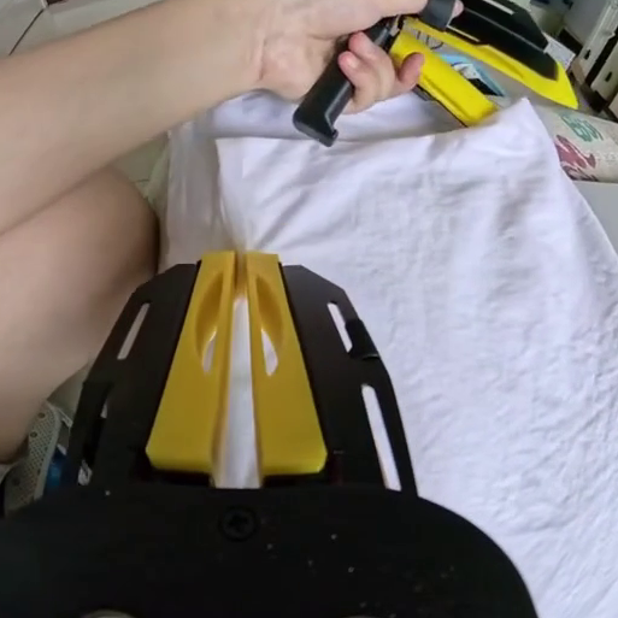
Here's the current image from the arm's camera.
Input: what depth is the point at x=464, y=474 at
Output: 0.175 m
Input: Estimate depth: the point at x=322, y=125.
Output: 0.203 m
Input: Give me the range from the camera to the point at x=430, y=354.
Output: 0.197 m
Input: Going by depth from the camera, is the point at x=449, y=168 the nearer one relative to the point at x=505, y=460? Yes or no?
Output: no
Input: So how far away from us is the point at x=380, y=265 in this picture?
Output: 0.210 m
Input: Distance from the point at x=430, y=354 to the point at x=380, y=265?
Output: 0.061 m
